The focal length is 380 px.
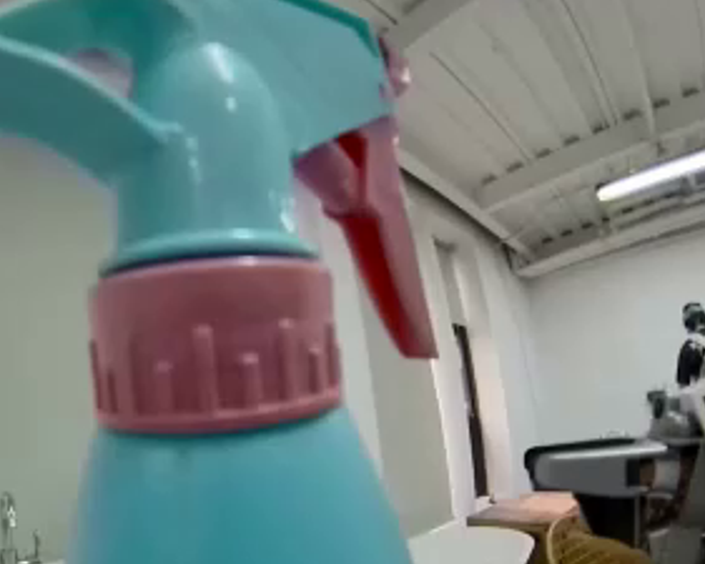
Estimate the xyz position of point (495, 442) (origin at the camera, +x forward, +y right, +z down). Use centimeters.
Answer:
(272.2, 112.8, 112.7)

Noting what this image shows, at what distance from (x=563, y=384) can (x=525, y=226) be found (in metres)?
1.567

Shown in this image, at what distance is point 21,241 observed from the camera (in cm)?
100.0

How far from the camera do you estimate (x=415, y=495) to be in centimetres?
190.0

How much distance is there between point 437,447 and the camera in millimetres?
2241

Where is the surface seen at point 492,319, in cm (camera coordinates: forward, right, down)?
(315.1, 113.1, 26.2)

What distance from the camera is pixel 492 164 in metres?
3.092

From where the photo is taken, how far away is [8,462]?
684 mm

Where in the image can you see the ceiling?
(641, 6)

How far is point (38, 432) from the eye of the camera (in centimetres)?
78.9

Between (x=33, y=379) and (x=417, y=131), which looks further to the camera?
(x=417, y=131)

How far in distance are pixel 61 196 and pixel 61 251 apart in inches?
9.46

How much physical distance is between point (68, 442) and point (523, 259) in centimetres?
429.4

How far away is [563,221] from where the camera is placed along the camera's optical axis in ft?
13.006

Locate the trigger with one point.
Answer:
(380, 241)

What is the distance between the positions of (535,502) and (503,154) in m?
2.378

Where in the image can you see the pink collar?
(212, 347)

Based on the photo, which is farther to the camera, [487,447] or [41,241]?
[487,447]

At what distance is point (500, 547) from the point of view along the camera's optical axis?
50.85 inches

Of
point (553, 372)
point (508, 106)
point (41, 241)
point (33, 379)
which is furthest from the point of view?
point (553, 372)
